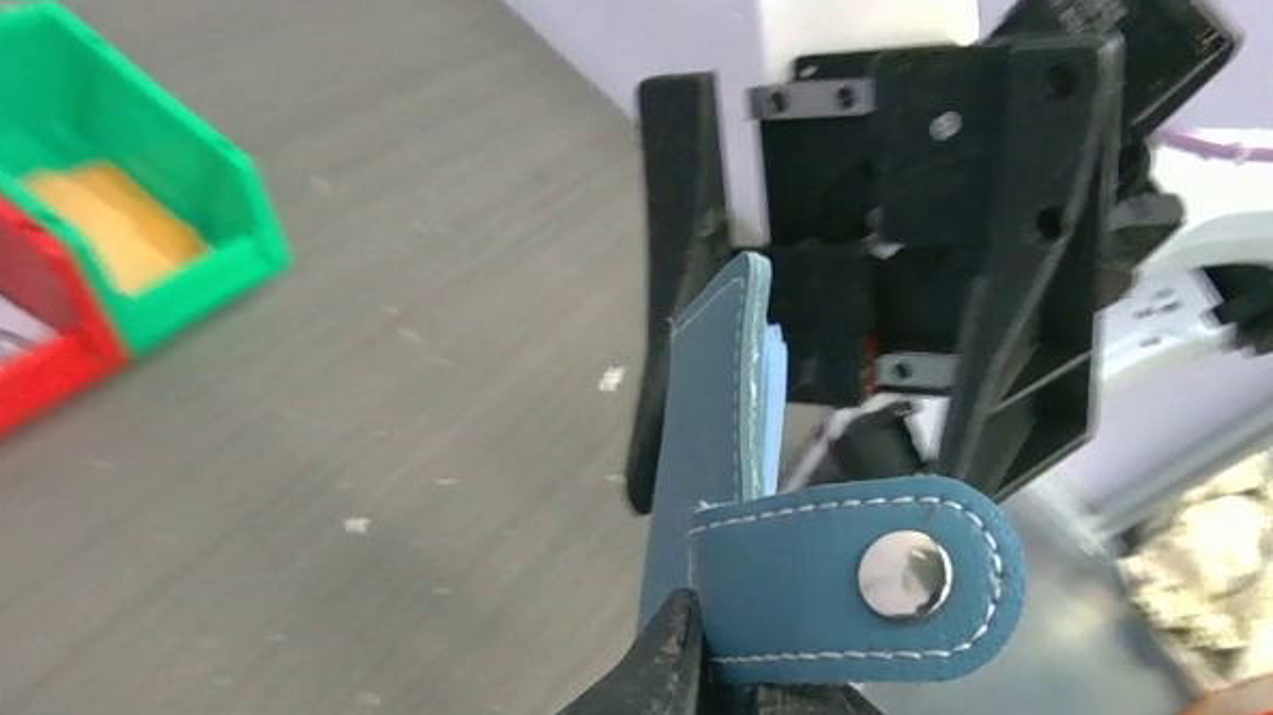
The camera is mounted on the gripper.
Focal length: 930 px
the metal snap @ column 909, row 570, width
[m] 0.010m.
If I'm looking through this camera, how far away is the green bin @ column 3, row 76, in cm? 51.3cm.
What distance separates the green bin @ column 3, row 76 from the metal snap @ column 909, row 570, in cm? 64.5cm.
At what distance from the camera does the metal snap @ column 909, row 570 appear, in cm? 9.8cm.
